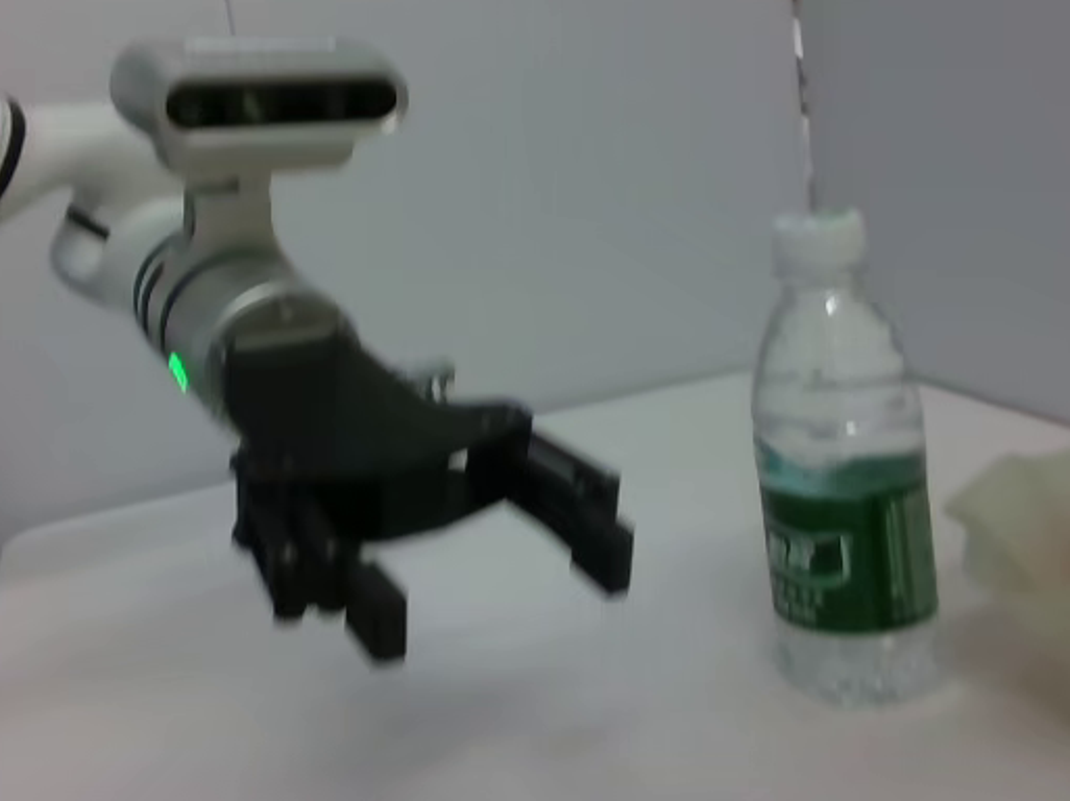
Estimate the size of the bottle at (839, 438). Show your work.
Physical size ≈ 17.6 cm
Edges: (820, 210), (861, 703)
Apparent size = √((861 - 820)² + (703 - 210)²) = 495 px
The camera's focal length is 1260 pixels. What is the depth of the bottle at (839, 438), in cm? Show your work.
Depth = focal length · physical size / apparent size = 1260 · 17.6 / 495 = 44.8 cm
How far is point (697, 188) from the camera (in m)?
0.926
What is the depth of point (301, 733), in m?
0.495
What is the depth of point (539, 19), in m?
0.876
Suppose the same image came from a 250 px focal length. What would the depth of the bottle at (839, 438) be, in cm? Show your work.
Depth = focal length · physical size / apparent size = 250 · 17.6 / 495 = 8.9 cm
